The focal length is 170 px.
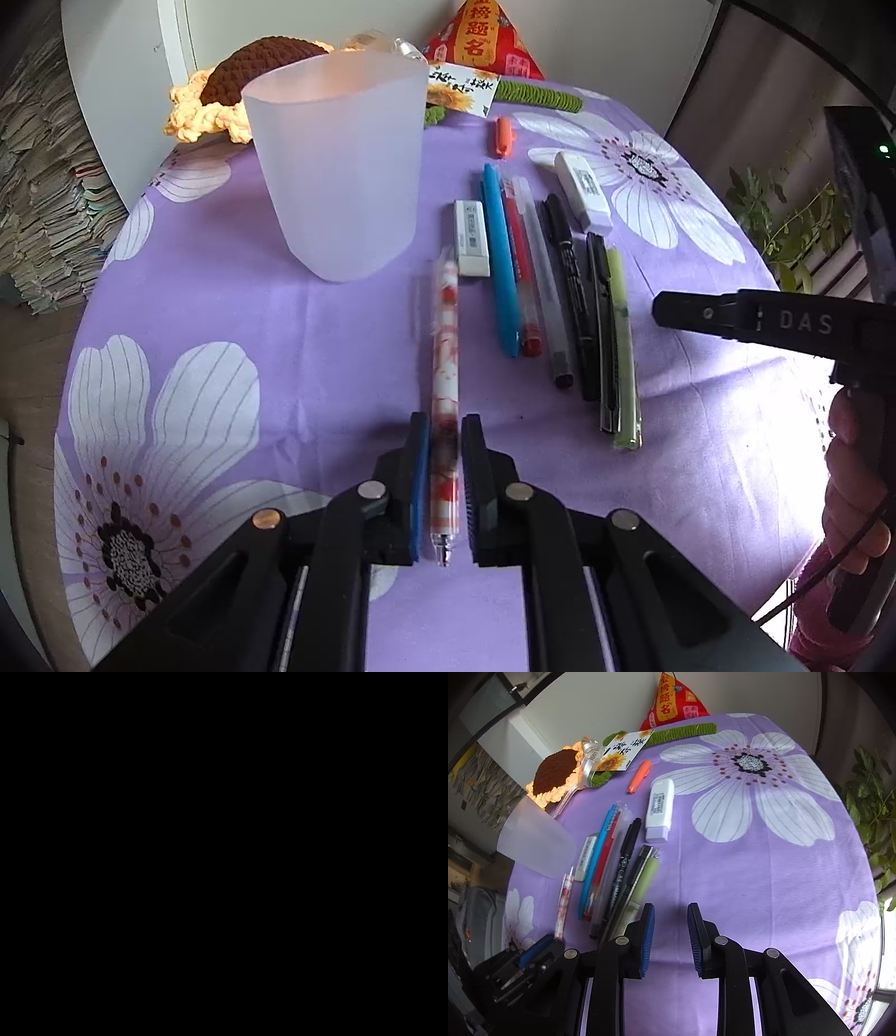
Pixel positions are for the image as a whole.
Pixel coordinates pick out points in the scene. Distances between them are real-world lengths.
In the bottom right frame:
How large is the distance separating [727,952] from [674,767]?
0.23 metres

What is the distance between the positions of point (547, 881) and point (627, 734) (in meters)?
0.29

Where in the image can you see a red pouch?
[672, 701]

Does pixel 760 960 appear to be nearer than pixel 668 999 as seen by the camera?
Yes

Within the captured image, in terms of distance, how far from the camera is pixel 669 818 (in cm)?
16.4

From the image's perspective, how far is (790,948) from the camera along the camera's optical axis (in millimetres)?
95

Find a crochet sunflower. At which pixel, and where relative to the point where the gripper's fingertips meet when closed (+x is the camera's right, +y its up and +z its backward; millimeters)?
(556, 774), offset (-216, 203, -111)

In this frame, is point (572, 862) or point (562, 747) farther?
point (562, 747)

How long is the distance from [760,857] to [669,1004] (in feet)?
0.47

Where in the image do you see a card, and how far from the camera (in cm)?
(623,751), 23.3 cm

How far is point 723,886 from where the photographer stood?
134 millimetres

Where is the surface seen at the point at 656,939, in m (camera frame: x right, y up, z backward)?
(-0.011, -0.063, -0.131)

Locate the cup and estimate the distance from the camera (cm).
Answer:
(535, 843), 14.7 cm

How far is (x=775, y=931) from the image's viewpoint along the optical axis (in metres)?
0.10

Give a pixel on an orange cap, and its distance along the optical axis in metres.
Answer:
(639, 776), 0.215 metres

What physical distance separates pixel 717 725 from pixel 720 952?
0.36 metres

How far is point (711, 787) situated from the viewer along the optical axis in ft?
0.59

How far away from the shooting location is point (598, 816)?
0.22 metres

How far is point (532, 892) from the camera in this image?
0.21 metres

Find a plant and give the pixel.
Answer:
(871,806)

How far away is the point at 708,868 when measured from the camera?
0.14 meters

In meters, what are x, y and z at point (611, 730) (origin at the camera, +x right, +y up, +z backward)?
(-0.206, 0.467, -0.451)
